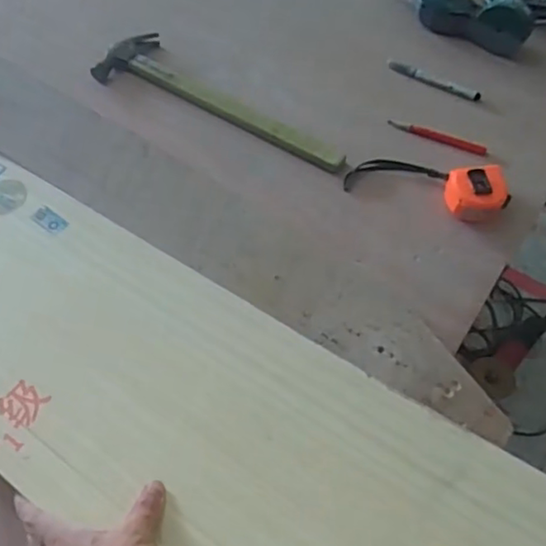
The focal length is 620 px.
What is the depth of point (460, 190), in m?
0.724
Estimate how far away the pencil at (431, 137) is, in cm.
81.4
